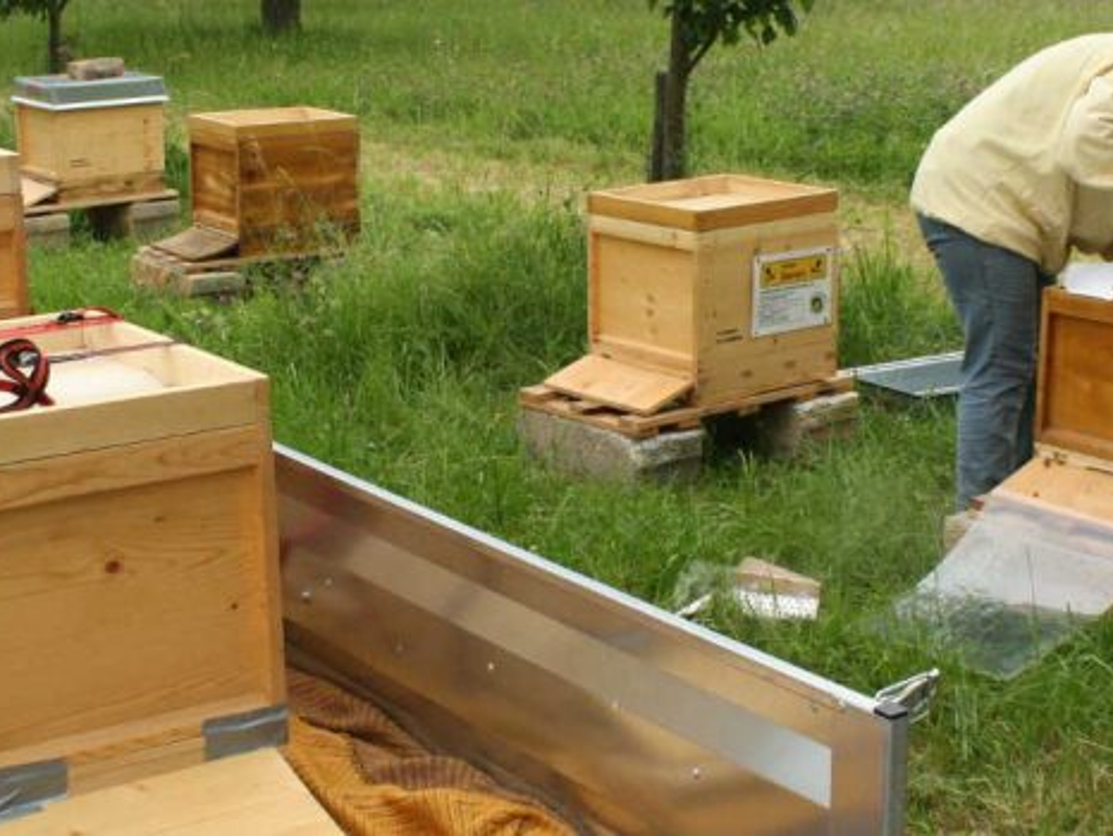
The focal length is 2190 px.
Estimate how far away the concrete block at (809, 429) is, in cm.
710.5
